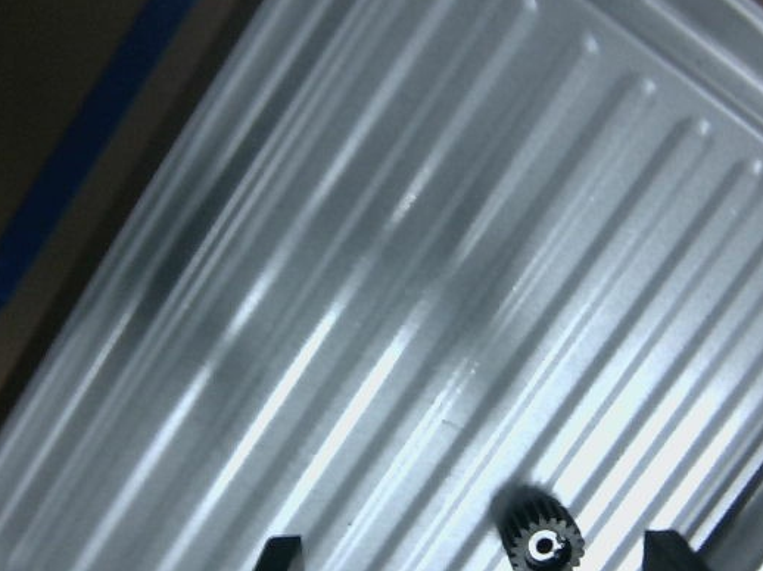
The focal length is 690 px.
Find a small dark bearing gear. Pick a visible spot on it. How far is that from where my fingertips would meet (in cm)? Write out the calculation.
Where the fingertips would meet: at (470, 559), depth ≈ 16.0 cm
Small dark bearing gear: at (542, 540), depth ≈ 19.6 cm
Ahead = object depth − fingertip depth = 19.6 − 16.0 = 3.6 cm
Right of the fingertips ≈ 2.3 cm
Down from the fingertips ≈ 0.8 cm
Total distance = √(ahead² + right² + down²) = √(3.6² + 2.3² + 0.8²) = 4.3 cm
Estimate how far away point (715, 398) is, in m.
0.20
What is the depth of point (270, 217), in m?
0.18
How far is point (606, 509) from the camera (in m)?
0.20
